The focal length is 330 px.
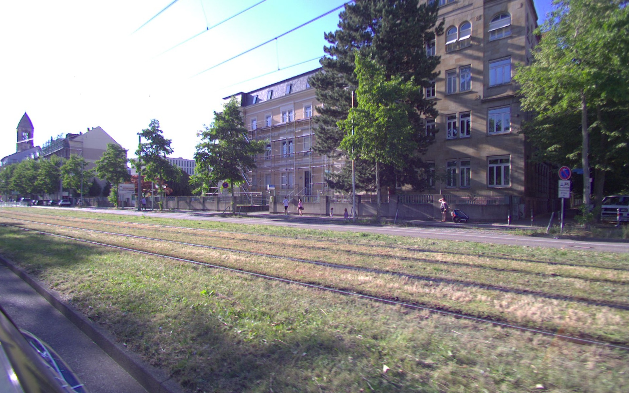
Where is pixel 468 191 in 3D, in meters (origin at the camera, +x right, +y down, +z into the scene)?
(14.08, -0.31, 29.02)

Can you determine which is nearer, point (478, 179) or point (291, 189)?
point (478, 179)

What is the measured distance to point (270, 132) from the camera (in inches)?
1864

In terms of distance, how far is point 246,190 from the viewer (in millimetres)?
48764

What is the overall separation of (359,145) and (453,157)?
14940mm

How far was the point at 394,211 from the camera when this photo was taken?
24.6 meters

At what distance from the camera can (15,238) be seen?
10662mm

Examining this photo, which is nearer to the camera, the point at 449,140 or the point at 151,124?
the point at 449,140

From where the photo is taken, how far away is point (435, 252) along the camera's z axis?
8.08m

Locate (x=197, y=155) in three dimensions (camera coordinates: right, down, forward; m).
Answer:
(-9.85, -3.39, 28.65)

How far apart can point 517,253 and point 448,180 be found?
17364mm

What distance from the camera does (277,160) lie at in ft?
151

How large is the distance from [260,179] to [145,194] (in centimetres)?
2374

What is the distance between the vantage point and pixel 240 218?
2959cm

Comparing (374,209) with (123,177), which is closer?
(374,209)

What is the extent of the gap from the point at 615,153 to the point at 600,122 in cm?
534

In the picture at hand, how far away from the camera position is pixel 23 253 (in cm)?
809

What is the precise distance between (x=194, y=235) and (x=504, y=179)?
84.9 ft

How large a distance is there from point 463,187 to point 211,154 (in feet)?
75.1

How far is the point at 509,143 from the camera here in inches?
1064

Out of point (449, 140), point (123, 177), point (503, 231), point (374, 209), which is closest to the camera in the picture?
point (503, 231)

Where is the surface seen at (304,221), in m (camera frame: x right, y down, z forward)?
(-0.43, 2.02, 25.54)

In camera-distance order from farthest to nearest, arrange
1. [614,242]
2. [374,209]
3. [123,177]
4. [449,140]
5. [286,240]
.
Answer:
[123,177] > [449,140] > [374,209] > [614,242] > [286,240]
